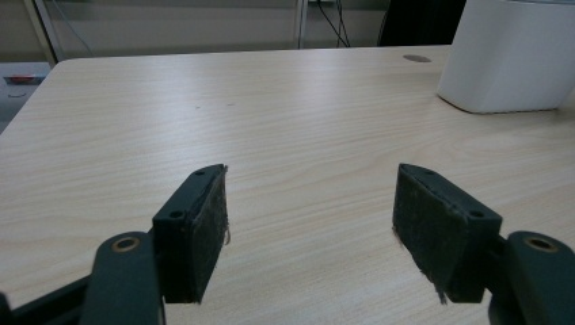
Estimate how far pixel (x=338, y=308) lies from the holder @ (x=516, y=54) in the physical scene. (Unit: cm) 30.8 cm.
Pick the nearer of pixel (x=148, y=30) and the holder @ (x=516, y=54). The holder @ (x=516, y=54).
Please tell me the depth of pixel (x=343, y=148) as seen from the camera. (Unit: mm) 253 mm.
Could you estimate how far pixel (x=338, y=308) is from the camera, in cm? 13.7 cm.
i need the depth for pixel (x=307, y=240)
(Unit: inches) 6.6 in.
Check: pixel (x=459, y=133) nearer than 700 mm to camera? Yes.
